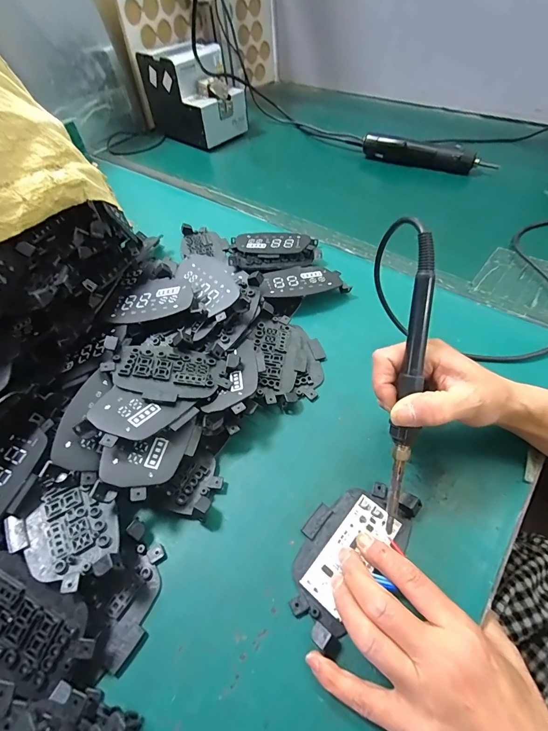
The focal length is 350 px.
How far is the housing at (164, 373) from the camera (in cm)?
31.9
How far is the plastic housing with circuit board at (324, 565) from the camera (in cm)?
26.2
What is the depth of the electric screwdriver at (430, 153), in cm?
62.9
